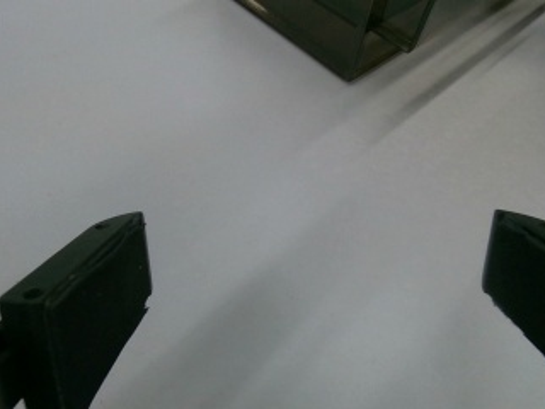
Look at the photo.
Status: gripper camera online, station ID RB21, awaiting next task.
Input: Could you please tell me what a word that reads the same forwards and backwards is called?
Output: A palindrome
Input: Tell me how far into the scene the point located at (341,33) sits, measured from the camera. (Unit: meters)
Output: about 0.207 metres
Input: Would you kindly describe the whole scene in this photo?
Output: Two black gripper fingers reach in from the left and right edges over a smooth, pale surface. A dark, shiny, angular object is partly visible at the top, and soft shadows fall across the mostly empty area.
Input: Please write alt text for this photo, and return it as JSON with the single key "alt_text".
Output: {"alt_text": "Black gripper fingers at both sides of a pale, mostly empty surface, with part of a dark, glossy object at the top edge."}
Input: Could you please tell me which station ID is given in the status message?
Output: The station ID given is RB21.
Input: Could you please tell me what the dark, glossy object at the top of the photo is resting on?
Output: It is resting on a plain, pale grey surface.
